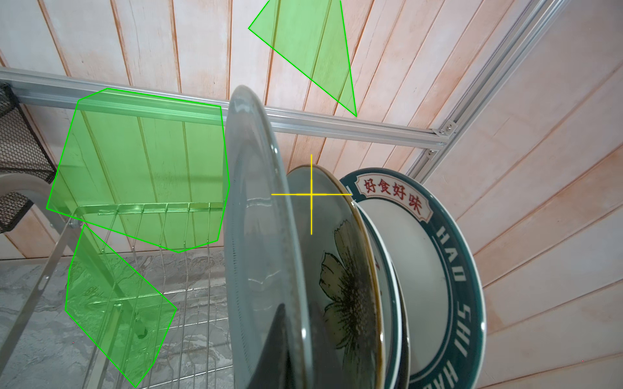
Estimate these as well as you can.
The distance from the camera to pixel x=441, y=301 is 6 inches.
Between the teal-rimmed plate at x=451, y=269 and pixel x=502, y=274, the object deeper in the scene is pixel x=502, y=274.
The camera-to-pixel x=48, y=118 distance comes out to 13 inches.
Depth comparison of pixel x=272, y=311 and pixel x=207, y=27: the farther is pixel x=207, y=27.
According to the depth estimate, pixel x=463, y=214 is 19 inches from the camera.
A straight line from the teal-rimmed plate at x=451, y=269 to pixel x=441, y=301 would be 1 inch long.
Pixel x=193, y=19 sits 12 inches from the camera.
